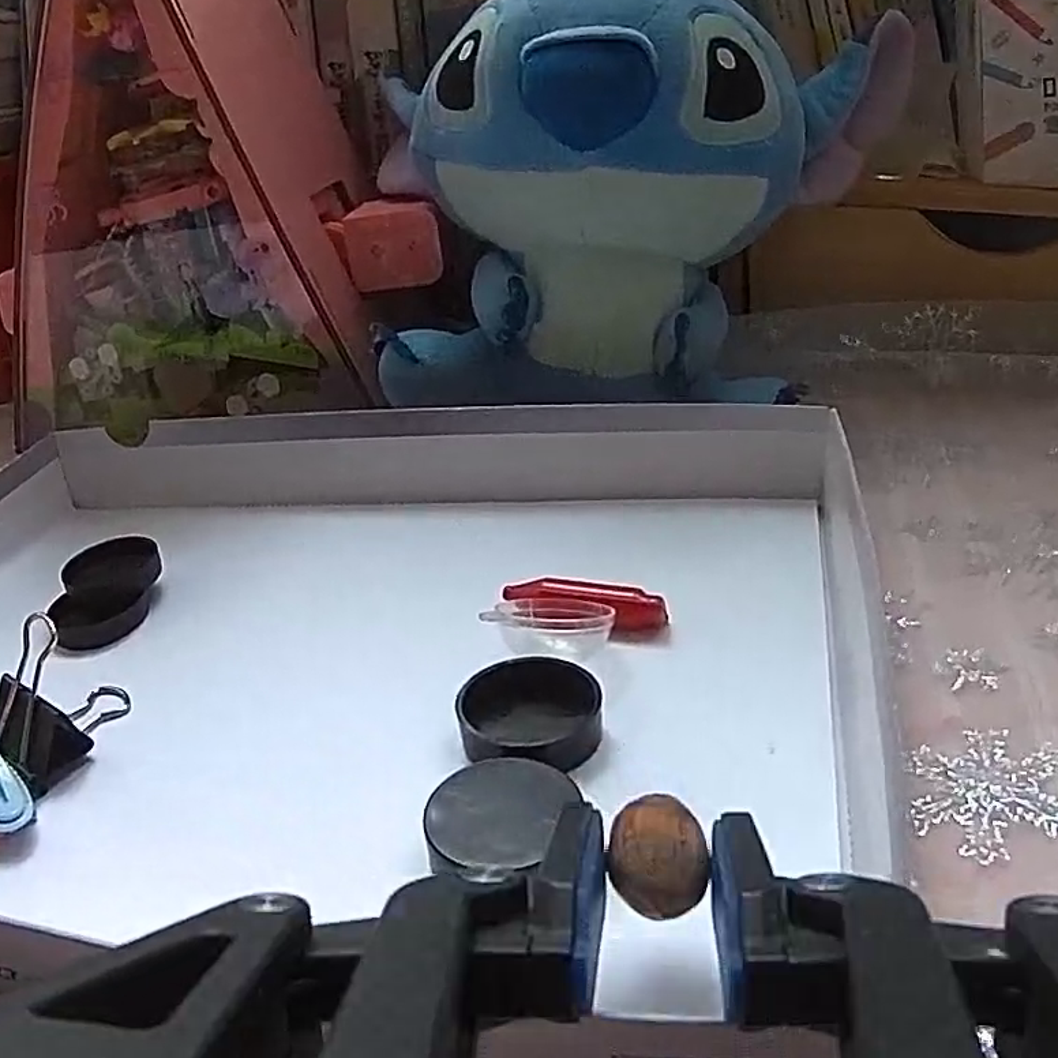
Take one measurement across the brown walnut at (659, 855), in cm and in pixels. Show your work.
Physical span ≈ 1.8 cm
Opposite edges: (659, 794), (659, 920)
Apparent span = 920 - 794 = 126 px
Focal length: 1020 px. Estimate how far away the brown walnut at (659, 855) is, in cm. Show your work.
Depth = focal length · physical span / apparent span = 1020 · 1.8 / 126 = 14.6 cm
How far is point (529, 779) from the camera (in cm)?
20.5
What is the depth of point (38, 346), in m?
0.374
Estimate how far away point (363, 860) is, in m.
0.201
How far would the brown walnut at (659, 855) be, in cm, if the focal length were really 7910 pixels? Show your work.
Depth = focal length · physical span / apparent span = 7910 · 1.8 / 126 = 113.0 cm
